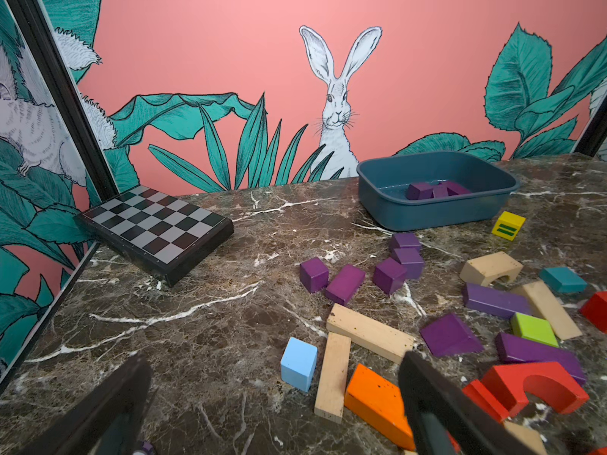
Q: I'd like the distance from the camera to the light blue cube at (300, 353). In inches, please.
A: About 9.9 inches
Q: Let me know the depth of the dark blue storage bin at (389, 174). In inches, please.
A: About 21.0 inches
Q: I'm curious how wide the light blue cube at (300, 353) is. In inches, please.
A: About 1.2 inches
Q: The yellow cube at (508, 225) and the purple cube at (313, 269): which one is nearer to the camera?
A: The purple cube
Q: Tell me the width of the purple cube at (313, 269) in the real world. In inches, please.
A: About 1.6 inches
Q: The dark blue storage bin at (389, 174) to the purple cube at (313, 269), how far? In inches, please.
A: About 12.2 inches
